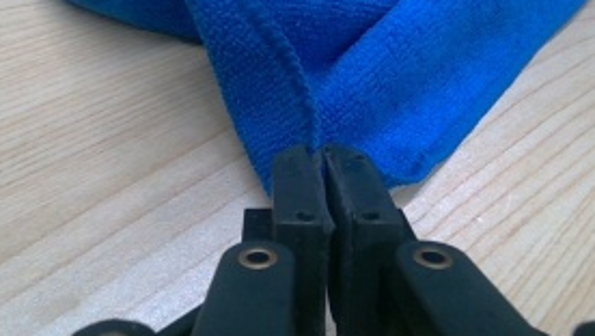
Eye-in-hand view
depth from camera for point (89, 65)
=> About 15.1 cm
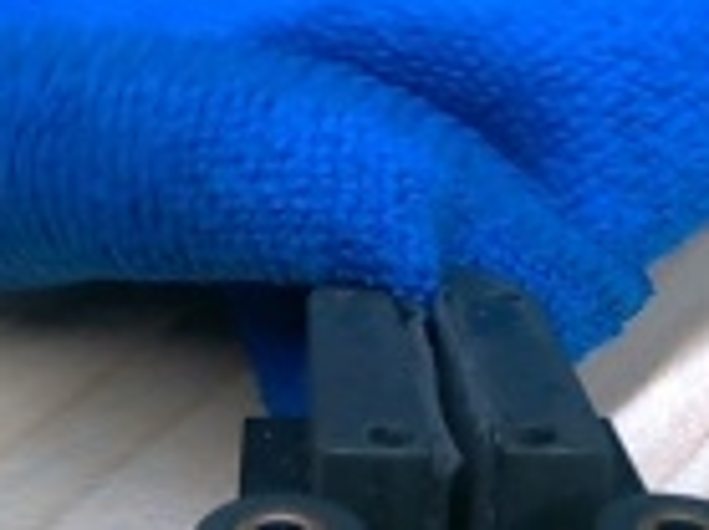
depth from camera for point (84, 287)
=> About 14.3 cm
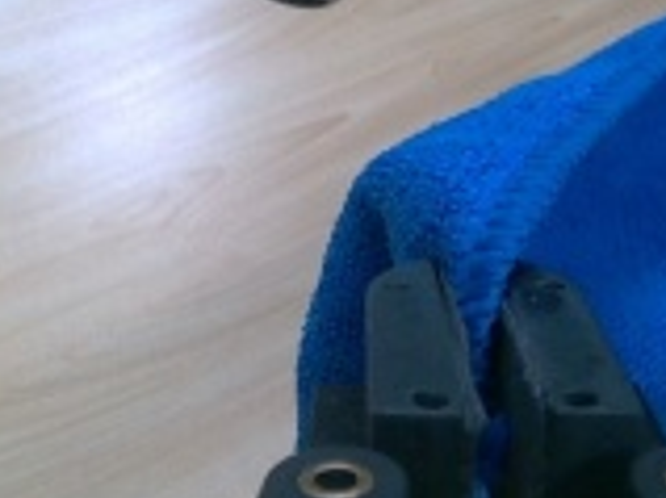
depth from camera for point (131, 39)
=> About 43.8 cm
